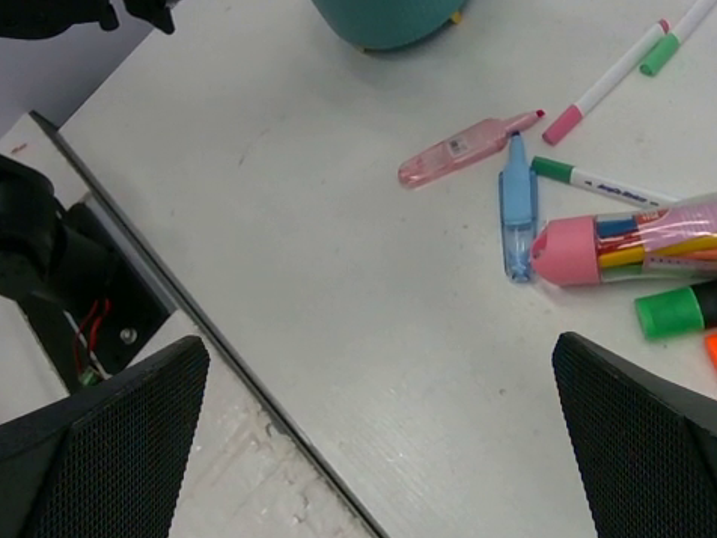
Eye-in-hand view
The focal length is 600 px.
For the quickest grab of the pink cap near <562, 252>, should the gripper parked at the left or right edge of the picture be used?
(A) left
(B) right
B
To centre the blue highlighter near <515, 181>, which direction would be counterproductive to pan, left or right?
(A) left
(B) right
A
